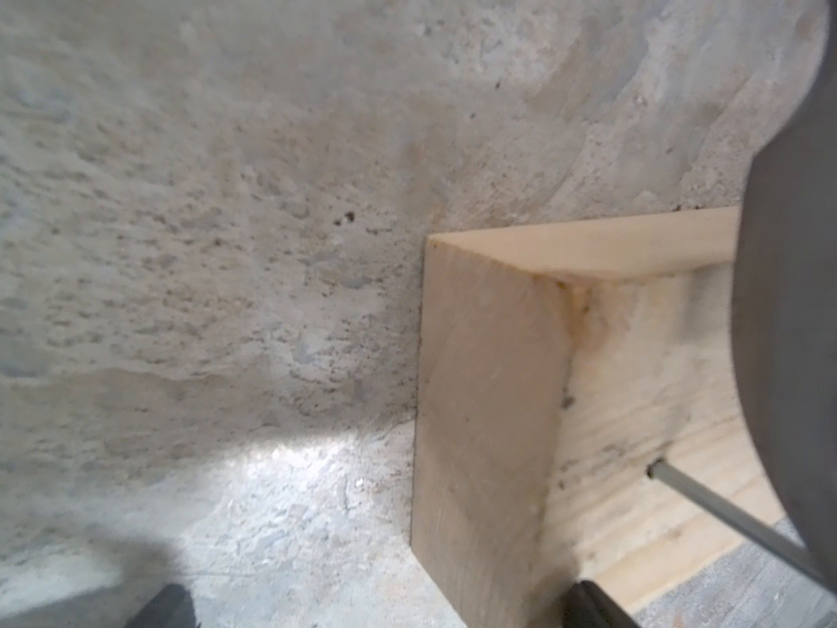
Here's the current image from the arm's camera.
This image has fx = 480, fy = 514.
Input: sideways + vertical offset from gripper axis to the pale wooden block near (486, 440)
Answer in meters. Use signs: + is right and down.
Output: (0.020, -0.029)
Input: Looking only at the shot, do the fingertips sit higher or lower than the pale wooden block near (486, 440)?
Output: lower
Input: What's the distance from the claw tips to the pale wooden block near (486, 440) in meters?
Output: 0.036
